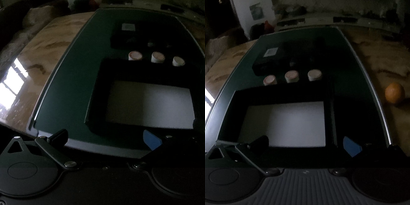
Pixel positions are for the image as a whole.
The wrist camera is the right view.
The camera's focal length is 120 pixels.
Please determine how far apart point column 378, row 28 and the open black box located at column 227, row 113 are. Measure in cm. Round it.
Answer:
234 cm
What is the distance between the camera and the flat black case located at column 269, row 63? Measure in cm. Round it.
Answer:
38 cm
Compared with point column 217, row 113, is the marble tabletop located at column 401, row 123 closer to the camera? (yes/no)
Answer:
yes
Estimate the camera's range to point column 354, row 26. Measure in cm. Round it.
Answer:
157 cm
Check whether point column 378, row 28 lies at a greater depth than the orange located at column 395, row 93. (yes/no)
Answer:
yes
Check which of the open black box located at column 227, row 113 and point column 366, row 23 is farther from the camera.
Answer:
point column 366, row 23
